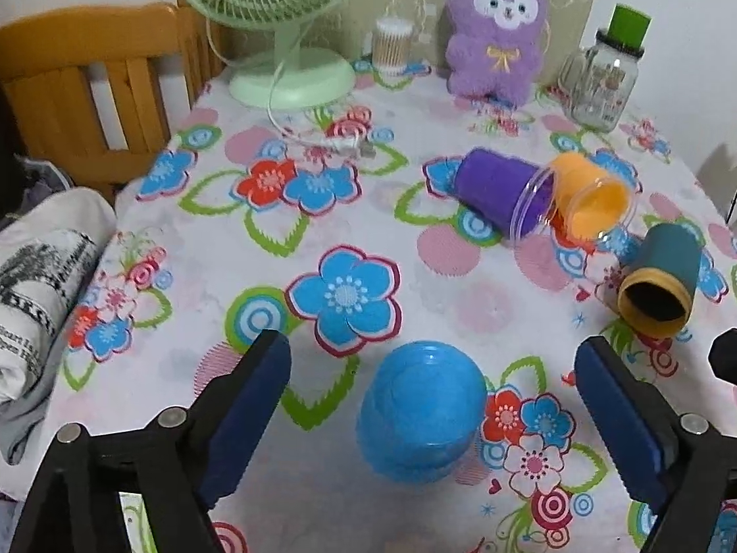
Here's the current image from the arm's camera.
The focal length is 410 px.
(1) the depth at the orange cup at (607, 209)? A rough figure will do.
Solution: The depth is 38 centimeters.
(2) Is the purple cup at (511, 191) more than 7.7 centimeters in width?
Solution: no
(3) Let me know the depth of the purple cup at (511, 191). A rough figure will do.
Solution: Around 32 centimeters.
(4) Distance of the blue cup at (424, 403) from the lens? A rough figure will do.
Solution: I'd estimate 16 centimeters.
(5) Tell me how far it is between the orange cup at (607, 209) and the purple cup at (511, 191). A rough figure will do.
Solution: Just about 13 centimeters.
